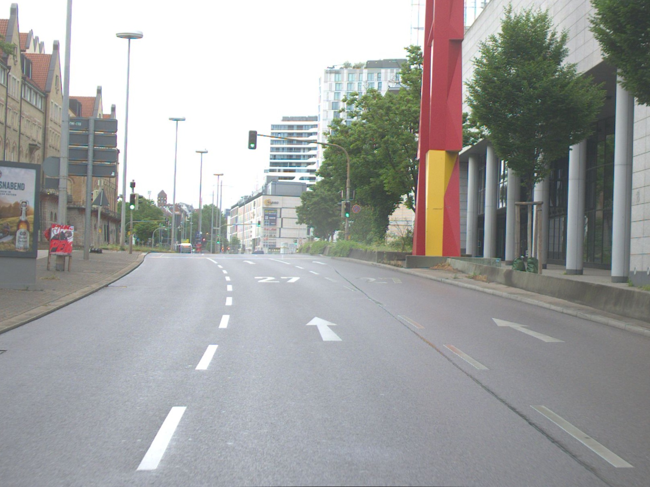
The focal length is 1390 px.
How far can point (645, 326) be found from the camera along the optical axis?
20591 mm

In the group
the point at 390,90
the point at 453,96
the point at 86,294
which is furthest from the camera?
the point at 390,90

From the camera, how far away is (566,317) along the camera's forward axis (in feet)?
78.6

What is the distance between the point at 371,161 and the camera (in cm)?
7804

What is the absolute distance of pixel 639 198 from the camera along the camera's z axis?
4661 centimetres

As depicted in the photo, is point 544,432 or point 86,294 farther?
point 86,294

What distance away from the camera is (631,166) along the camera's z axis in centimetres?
4670

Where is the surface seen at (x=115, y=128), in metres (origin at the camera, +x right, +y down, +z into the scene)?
(-7.75, -4.24, 51.50)

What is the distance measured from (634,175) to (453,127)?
23.1ft

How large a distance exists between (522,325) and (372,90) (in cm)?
4489

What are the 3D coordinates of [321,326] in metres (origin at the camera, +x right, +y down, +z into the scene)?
(-0.04, 1.26, 21.15)

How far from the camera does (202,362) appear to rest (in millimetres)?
15447

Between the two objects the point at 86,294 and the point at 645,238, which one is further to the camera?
the point at 645,238

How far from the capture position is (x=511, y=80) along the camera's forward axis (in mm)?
36806

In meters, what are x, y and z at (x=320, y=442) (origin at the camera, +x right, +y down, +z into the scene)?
(-0.03, 1.40, 9.80)

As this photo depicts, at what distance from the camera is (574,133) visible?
38045 mm

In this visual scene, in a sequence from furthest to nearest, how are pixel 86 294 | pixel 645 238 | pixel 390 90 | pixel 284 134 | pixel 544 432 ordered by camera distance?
pixel 284 134 > pixel 390 90 > pixel 645 238 > pixel 86 294 > pixel 544 432

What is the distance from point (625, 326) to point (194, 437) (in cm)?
1263

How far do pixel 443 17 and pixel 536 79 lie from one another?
18244 mm

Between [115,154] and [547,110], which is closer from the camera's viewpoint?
[547,110]

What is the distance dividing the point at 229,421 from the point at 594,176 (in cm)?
4486

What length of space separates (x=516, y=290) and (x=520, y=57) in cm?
804

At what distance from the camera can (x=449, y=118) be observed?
50179 millimetres
